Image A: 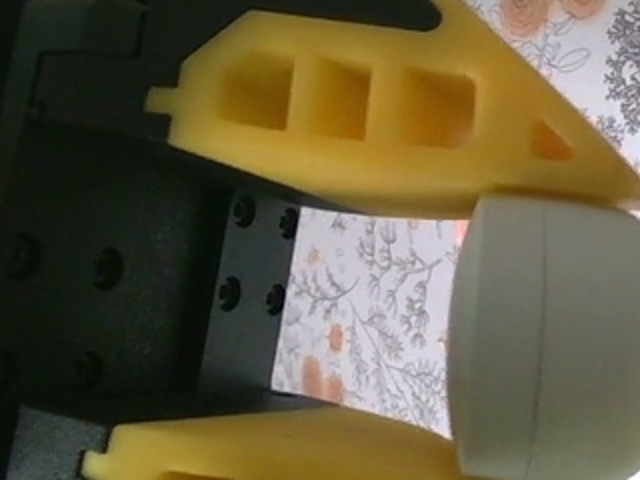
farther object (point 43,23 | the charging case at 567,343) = point 43,23
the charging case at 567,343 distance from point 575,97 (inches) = 10.0
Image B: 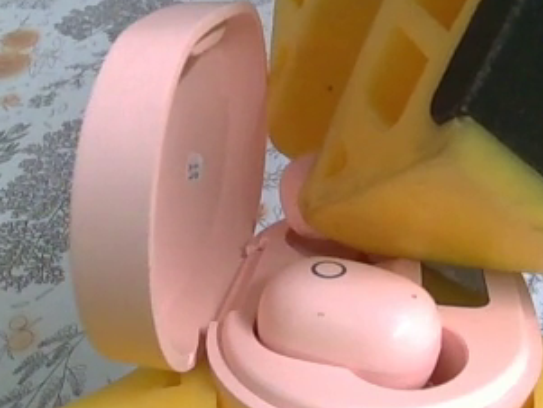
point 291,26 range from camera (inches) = 4.3
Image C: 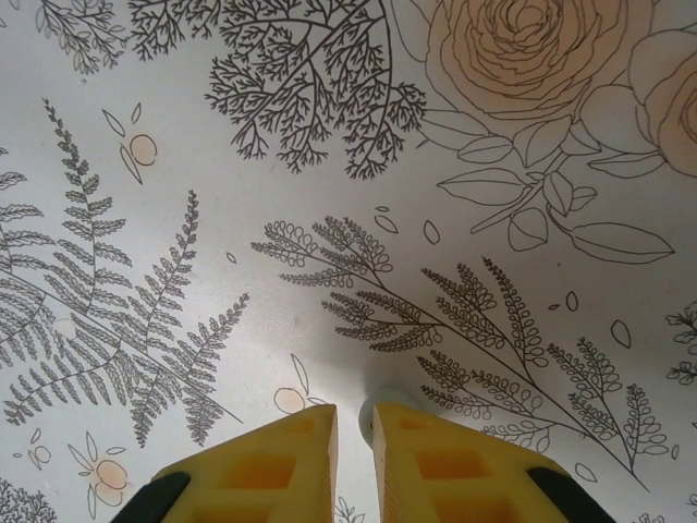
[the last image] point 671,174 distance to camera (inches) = 3.3
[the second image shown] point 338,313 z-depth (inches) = 3.0
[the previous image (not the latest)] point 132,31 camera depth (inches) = 2.8
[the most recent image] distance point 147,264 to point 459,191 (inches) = 3.2
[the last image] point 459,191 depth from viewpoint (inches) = 3.6
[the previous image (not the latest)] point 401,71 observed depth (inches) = 3.1
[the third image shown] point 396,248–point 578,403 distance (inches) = 2.2
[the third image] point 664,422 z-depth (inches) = 3.8
